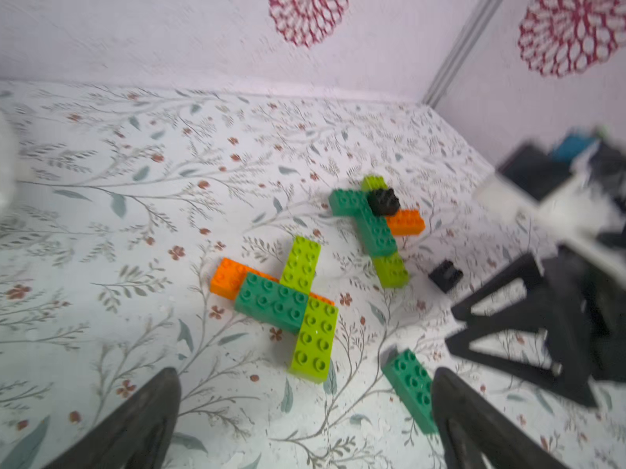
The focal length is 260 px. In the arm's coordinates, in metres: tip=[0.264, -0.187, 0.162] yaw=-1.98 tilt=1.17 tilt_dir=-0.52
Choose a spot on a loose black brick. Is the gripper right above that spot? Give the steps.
Loose black brick: at (445, 276)
Going straight down, the gripper lands at: (256, 426)
Gap right in the image ≈ 0.229 m
Gap up in the image ≈ 0.159 m
Image right, in the arm's axes = (cos(yaw), sin(yaw)) = (cos(-1.98), sin(-1.98)) = (-0.398, -0.917)
Image up, in the arm's axes = (-sin(yaw), cos(yaw)) = (0.917, -0.398)
Move = gap right · image right + gap up · image up = 0.229 · (-0.398, -0.917) + 0.159 · (0.917, -0.398) = (0.055, -0.273) m
Goal = tip + move = (0.264, -0.187) + (0.055, -0.273) = (0.319, -0.460) m
Distance to move = √(0.055² + (-0.273)²) = 0.278 m
Lined up (within 0.02 m)? 0.278 ≥ 0.02, so no
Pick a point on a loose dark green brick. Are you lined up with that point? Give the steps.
Loose dark green brick: at (410, 386)
Going straight down, the gripper lands at: (256, 426)
Gap right in the image ≈ 0.140 m
Gap up in the image ≈ 0.031 m
Image right, in the arm's axes = (cos(yaw), sin(yaw)) = (cos(-1.98), sin(-1.98)) = (-0.398, -0.917)
Image up, in the arm's axes = (-sin(yaw), cos(yaw)) = (0.917, -0.398)
Move = gap right · image right + gap up · image up = 0.140 · (-0.398, -0.917) + 0.031 · (0.917, -0.398) = (-0.027, -0.141) m
Goal = tip + move = (0.264, -0.187) + (-0.027, -0.141) = (0.237, -0.328) m
Distance to move = √((-0.027)² + (-0.141)²) = 0.144 m
Lined up (within 0.02 m)? 0.144 ≥ 0.02, so no
